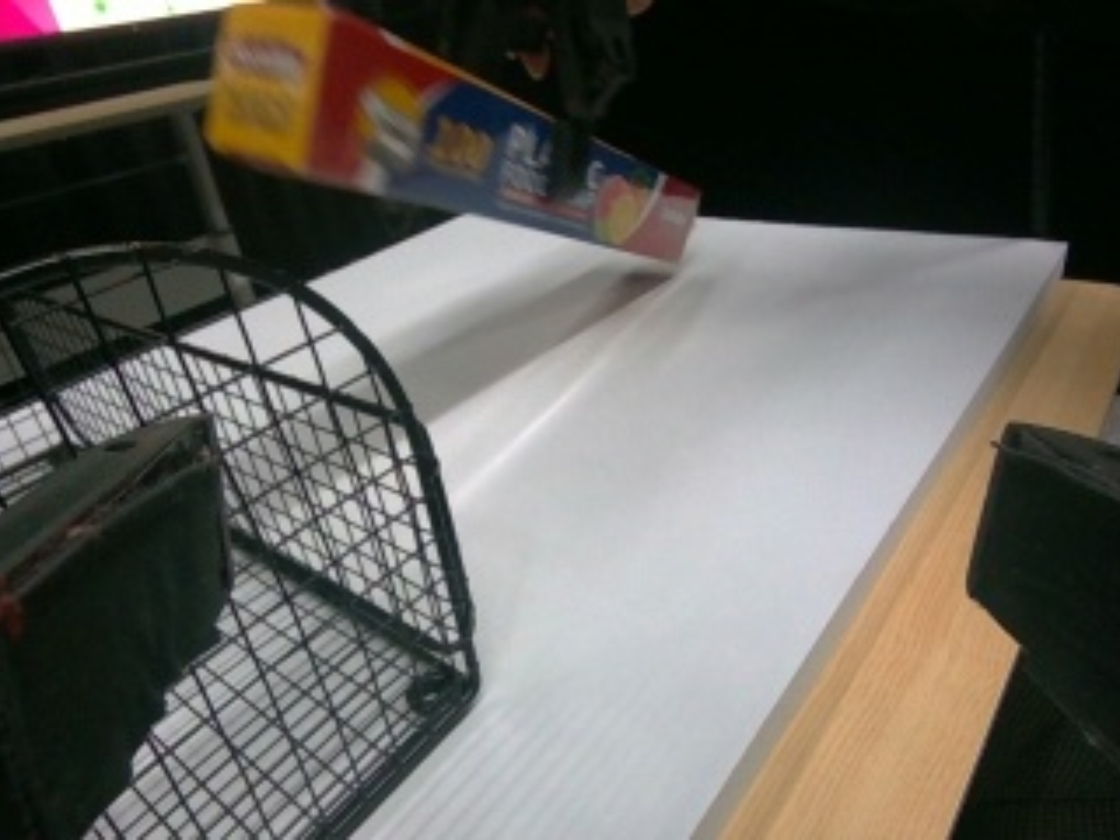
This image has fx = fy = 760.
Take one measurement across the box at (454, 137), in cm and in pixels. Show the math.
Real size ≈ 5.4 cm
Endpoints: (438, 209), (468, 76)
Size in pixels = sqrt((468 - 438)^2 + (209 - 76)^2) = 136 px
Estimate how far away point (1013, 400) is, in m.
0.376
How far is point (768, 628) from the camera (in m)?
0.251
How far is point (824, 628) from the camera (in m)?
0.249
